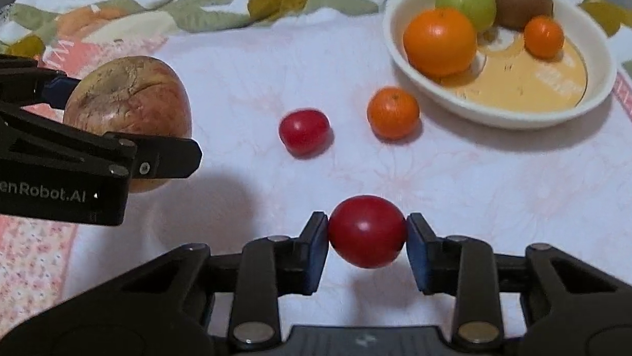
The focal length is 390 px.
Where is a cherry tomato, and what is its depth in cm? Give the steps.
Position in the image: (367, 228)
Endpoints: (350, 263), (383, 198)
Size in the image = sqrt((383 - 350)^2 + (263 - 198)^2) = 73 px
True size ≈ 2.7 cm
Distance = focal length * true size / size in the image = 390 * 2.7 / 73 = 14.4 cm
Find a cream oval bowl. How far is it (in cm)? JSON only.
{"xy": [587, 36], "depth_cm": 30.5}
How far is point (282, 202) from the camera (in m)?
0.241
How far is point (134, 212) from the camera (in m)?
0.239
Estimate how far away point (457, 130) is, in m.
0.272
